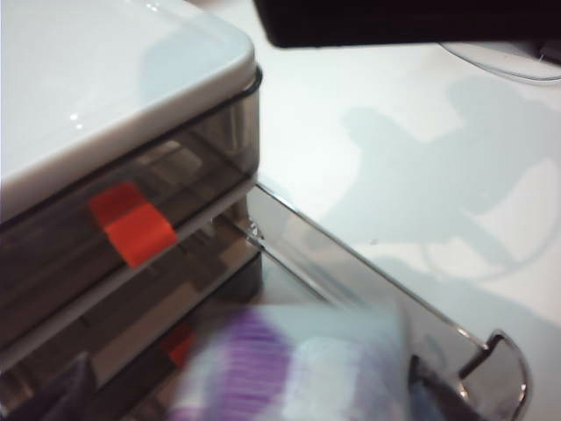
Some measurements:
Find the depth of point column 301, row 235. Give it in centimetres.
I'd say 27.8 cm.
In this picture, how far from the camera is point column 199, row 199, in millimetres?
Roughly 167 mm from the viewpoint.
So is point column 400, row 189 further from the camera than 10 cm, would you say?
Yes.
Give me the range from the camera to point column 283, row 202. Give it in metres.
About 0.296 m.
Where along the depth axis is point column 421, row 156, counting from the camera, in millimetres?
Roughly 336 mm from the viewpoint.
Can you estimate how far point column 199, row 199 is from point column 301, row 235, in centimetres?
Roughly 12.3 cm in a straight line.
